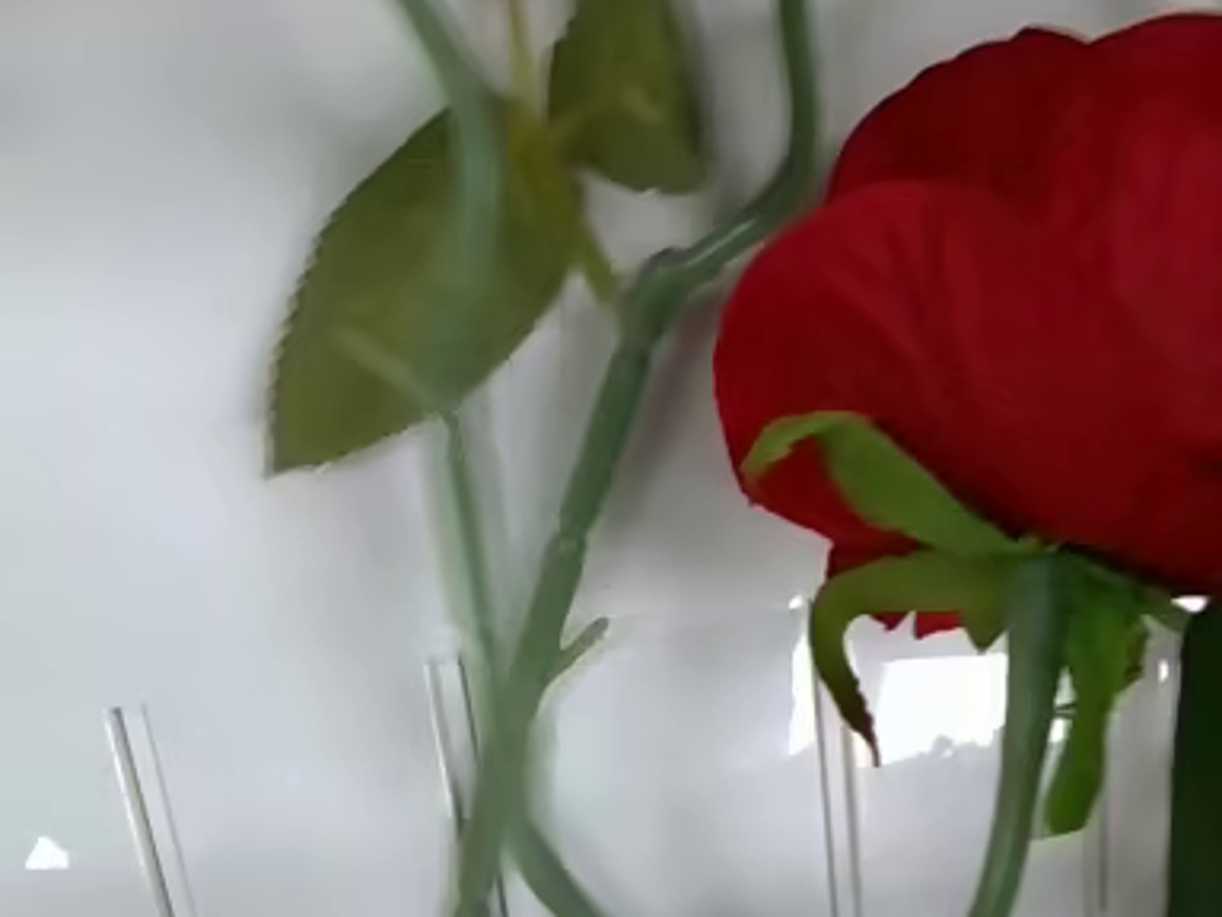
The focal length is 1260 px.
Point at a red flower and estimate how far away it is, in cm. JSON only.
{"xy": [1185, 300], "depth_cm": 12.2}
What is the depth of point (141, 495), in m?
0.179
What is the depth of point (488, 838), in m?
0.197
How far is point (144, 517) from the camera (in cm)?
18.0
